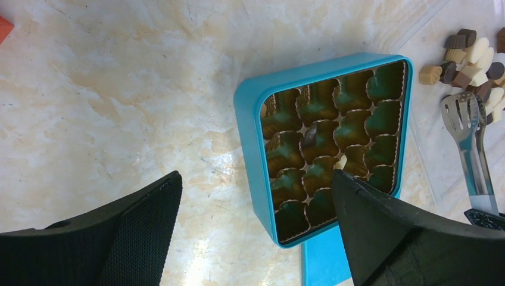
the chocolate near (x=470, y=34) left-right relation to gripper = right
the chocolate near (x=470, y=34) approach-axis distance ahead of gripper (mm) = 251
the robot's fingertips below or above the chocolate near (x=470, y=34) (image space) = below
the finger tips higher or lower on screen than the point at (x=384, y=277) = higher
